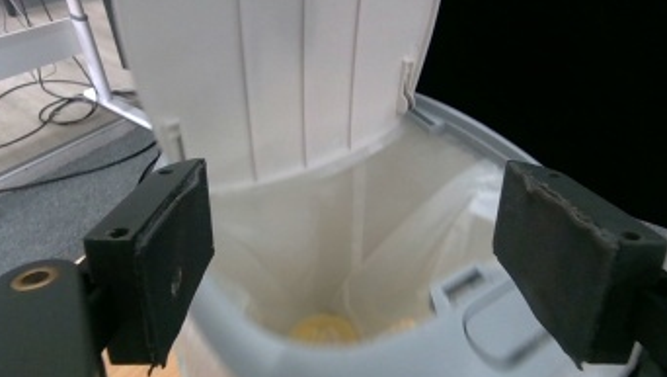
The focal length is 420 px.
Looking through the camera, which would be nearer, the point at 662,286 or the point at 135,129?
the point at 662,286

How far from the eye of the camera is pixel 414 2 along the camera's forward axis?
0.229 m

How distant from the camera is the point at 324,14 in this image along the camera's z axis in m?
0.205

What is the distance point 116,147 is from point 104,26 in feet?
3.831

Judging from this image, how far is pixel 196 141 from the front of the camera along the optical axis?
20.3cm

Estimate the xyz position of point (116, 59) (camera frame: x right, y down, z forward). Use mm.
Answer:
(-1125, -667, 2160)

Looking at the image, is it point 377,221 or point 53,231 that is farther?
point 53,231

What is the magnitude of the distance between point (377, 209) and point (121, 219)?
8.39 inches

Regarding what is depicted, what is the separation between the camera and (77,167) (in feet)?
5.004

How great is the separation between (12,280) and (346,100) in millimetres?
198

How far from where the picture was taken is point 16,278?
67 millimetres

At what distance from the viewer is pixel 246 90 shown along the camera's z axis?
0.670ft

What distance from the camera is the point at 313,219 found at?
27.1cm

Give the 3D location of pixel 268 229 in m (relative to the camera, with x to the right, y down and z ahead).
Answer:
(-0.040, 0.025, 0.255)

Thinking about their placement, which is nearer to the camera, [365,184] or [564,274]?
[564,274]

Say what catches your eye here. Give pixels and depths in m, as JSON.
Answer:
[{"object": "white pedal bin", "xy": [334, 252], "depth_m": 0.291}]

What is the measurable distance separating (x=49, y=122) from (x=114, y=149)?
37.2cm

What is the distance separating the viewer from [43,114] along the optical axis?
69.69 inches
